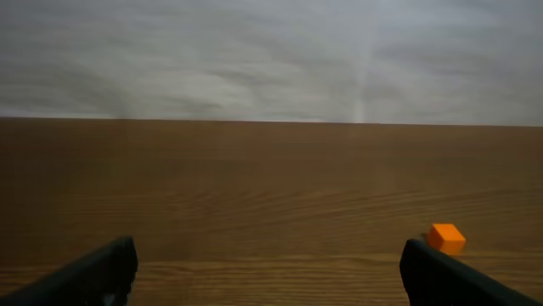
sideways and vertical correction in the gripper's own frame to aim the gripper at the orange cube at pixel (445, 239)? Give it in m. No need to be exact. 0.20m right, 0.15m down
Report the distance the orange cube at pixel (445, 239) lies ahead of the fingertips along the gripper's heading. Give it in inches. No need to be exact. 7in
